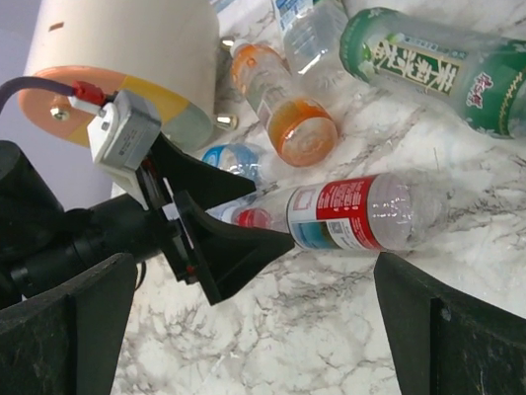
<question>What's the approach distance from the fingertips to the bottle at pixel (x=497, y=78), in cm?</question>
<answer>15.0 centimetres more.</answer>
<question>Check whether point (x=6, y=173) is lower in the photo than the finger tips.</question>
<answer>No.</answer>
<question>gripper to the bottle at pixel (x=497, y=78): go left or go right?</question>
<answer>Looks like right.</answer>
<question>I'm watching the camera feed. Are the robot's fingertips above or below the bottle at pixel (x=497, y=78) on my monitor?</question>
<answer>The robot's fingertips appear below the bottle at pixel (x=497, y=78) in the image.</answer>
